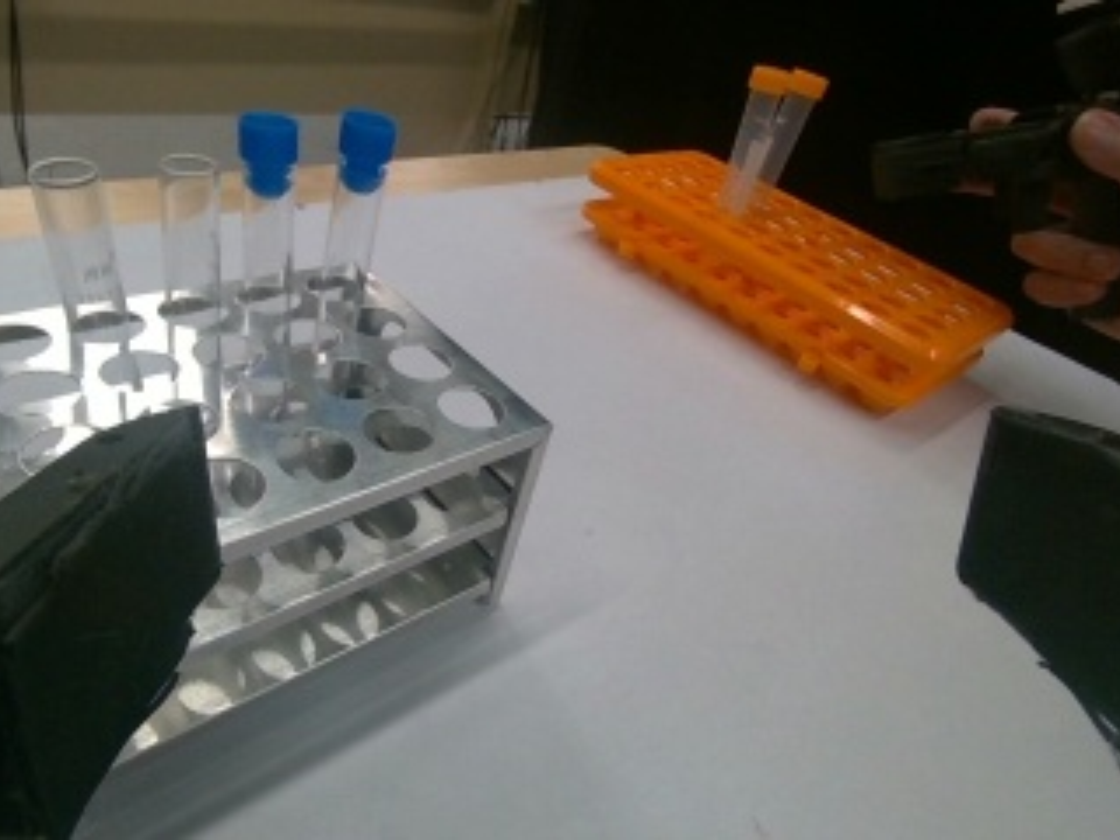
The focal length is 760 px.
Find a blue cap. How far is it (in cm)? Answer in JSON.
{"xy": [267, 131], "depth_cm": 19.8}
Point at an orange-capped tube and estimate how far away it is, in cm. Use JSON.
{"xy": [768, 78], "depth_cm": 41.7}
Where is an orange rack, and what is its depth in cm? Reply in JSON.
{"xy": [876, 323], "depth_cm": 38.4}
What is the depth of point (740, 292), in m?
0.444
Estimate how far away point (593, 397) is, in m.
0.362
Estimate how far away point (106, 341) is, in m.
0.196
